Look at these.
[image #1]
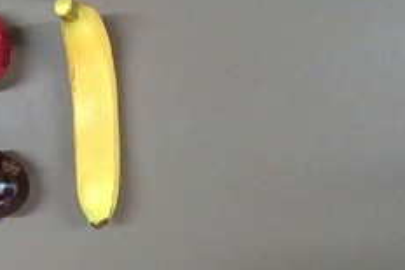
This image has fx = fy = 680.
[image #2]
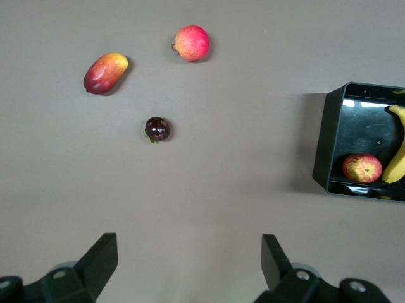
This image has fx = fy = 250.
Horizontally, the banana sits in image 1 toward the left.
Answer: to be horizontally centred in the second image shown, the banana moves left.
